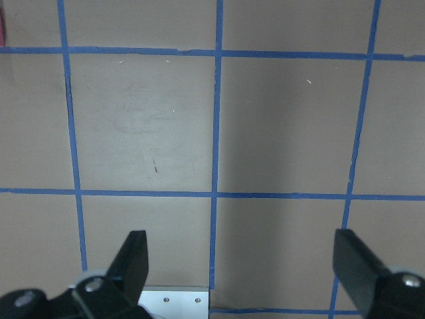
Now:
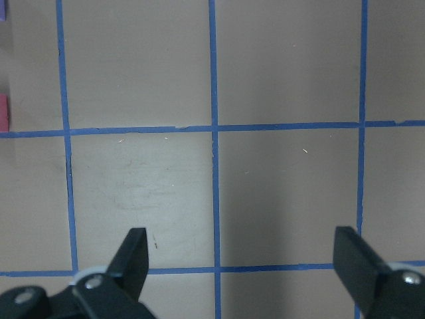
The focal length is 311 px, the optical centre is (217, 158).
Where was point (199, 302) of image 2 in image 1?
[196, 223]
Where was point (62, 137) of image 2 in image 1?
[61, 55]
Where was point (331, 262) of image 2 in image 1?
[323, 192]
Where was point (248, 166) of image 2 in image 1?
[250, 95]
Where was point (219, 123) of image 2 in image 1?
[223, 48]
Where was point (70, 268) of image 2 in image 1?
[73, 187]
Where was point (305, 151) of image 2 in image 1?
[309, 82]
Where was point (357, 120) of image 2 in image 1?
[365, 52]
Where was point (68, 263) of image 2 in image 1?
[70, 182]
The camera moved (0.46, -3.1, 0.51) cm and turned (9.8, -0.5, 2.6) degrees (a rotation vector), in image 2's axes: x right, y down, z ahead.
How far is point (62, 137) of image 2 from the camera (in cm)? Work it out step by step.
Same point in image 1: (61, 55)
Lens distortion: small
Corrected for the turn = (61, 55) rotated by (-9.8, 0.5, -2.6) degrees = (67, 118)
Disparity in y = 118 - 137 = -19 px
Pixels from centre = 118 - 158 = -40 px
Depth = (focal length × move down - pixels from centre × move ahead) / disparity = (311 × (-3.1) - (-40) × 0.51) / (-19) = (-964.1 - (-20.4)) / (-19) = -943.7 / (-19) = 49.7 cm
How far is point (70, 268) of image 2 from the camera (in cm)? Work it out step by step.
Same point in image 1: (73, 187)
Lens distortion: small
Corrected for the turn = (73, 187) rotated by (-9.8, 0.5, -2.6) degrees = (74, 249)
Disparity in y = 249 - 268 = -19 px
Pixels from centre = 249 - 158 = 91 px
Depth = (focal length × move down - pixels from centre × move ahead) / disparity = (311 × (-3.1) - 91 × 0.51) / (-19) = (-964.1 - 46.41) / (-19) = -1010.51 / (-19) = 53.2 cm
